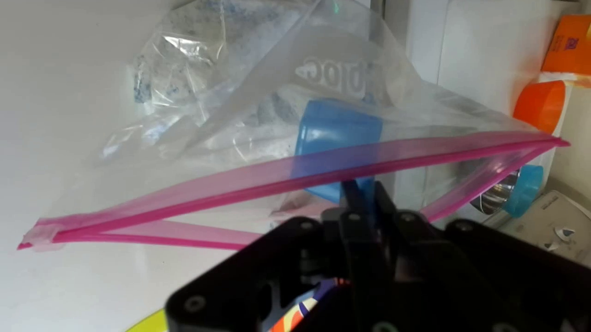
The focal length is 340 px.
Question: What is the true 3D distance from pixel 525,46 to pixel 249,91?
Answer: 56.6 centimeters

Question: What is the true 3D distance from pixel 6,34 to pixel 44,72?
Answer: 2.6 centimeters

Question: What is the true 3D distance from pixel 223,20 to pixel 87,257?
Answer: 21.2 centimeters

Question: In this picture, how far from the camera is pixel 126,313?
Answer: 29.5 centimeters

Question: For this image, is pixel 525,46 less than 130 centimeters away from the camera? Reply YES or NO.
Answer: YES

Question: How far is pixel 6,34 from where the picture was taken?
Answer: 19.8 centimeters

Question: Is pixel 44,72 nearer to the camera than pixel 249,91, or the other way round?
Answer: pixel 44,72

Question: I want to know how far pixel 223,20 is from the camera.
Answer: 26.5 centimeters

